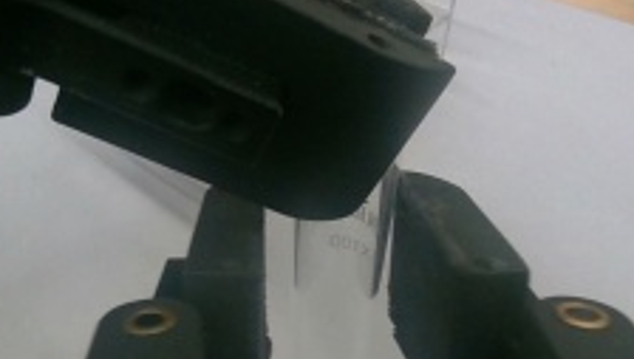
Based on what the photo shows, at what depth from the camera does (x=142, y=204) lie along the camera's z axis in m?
0.257

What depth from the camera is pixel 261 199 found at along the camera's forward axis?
99 mm

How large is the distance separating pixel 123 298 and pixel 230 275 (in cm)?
16.1

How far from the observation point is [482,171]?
280 mm

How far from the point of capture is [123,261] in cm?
23.3

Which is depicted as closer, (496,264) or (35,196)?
(496,264)

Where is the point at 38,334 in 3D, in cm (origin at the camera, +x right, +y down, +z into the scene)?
(-9.8, 5.4, 20.7)

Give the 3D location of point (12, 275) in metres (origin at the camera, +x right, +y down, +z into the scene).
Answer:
(-0.116, 0.037, 0.226)

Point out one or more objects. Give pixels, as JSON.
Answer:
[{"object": "tube", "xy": [338, 255]}]

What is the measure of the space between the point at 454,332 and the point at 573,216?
205mm

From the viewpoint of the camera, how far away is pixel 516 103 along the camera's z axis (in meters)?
0.319

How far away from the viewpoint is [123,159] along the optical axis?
0.917 feet

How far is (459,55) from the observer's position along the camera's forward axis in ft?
1.157

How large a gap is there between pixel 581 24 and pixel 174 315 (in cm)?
37.4

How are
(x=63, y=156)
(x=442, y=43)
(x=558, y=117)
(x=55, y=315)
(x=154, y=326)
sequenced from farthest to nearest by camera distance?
(x=442, y=43) > (x=558, y=117) > (x=63, y=156) > (x=55, y=315) > (x=154, y=326)

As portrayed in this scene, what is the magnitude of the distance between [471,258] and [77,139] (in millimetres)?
252

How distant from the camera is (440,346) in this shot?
3.04 inches

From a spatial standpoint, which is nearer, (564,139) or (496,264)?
(496,264)
